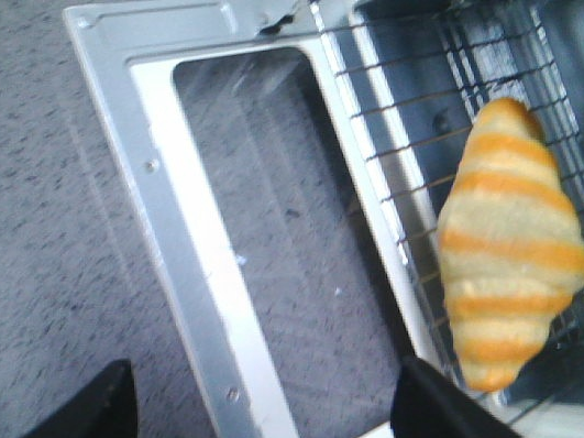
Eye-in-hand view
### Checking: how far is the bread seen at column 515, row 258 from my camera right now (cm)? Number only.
26.3

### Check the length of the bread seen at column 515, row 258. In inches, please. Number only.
5.4

